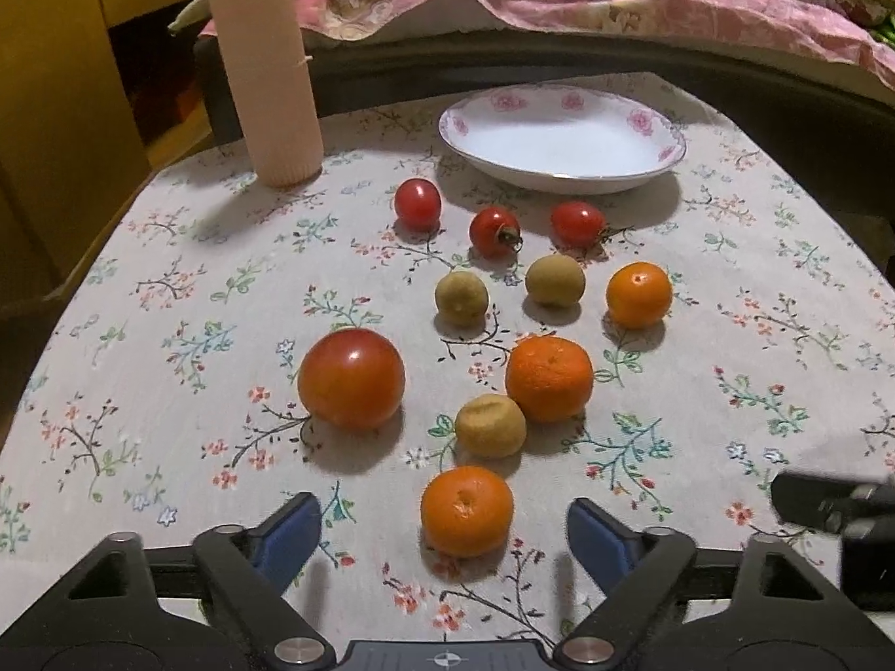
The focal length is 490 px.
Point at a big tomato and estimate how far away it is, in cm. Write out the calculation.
Location: (351, 378)
Endpoints: (303, 358), (402, 398)
Apparent span = √((402 − 303)² + (398 − 358)²) = 107 px
Physical span ≈ 4.1 cm
Depth = focal length × physical span / apparent span = 490 × 4.1 / 107 = 18.8 cm
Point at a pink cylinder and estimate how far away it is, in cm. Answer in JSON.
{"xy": [268, 69], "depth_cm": 26.3}
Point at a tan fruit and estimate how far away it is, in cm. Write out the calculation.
Location: (491, 425)
Endpoints: (454, 427), (526, 427)
Apparent span = 526 − 454 = 72 px
Physical span ≈ 2.7 cm
Depth = focal length × physical span / apparent span = 490 × 2.7 / 72 = 18.4 cm
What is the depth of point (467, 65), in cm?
35.9
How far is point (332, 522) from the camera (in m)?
0.18
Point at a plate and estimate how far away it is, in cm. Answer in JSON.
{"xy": [563, 141], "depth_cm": 34.3}
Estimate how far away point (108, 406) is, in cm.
21.6
